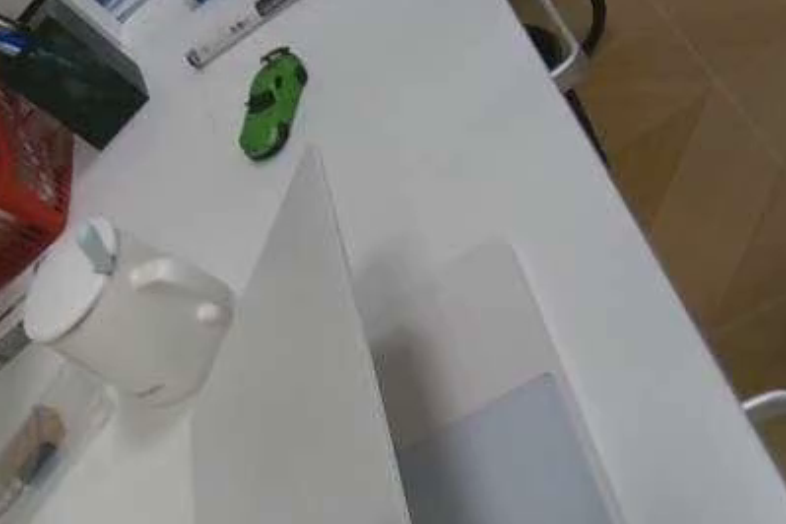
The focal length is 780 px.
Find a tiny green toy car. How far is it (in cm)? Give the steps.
Position in the image: (276, 85)
Edges: (255, 157), (289, 50)
Apparent size = √((289 - 255)² + (157 - 50)²) = 112 px
Physical size ≈ 8.1 cm
Distance from the camera = focal length × physical size / apparent size = 780 × 8.1 / 112 = 56.4 cm
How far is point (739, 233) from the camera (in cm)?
110.9
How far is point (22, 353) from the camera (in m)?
0.663
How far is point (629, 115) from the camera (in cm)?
132.6
